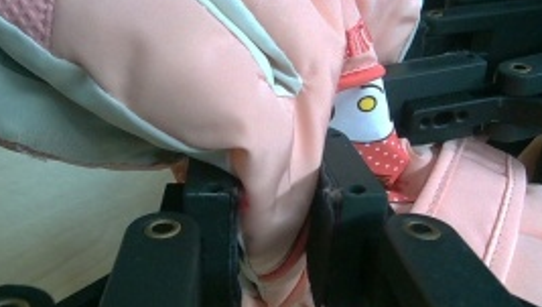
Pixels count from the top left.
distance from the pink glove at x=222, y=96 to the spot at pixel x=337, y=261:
4 centimeters.
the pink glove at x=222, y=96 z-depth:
8 centimeters.
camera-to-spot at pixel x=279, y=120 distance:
8 centimeters.
